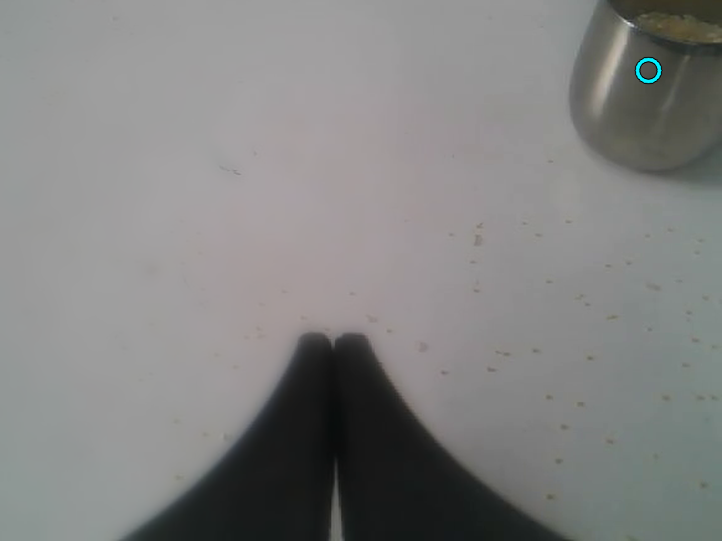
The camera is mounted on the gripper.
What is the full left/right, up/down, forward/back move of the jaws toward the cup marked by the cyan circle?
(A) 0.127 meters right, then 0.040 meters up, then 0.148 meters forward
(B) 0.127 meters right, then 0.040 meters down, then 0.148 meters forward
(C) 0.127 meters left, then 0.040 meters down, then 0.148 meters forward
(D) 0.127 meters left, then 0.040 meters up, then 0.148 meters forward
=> A
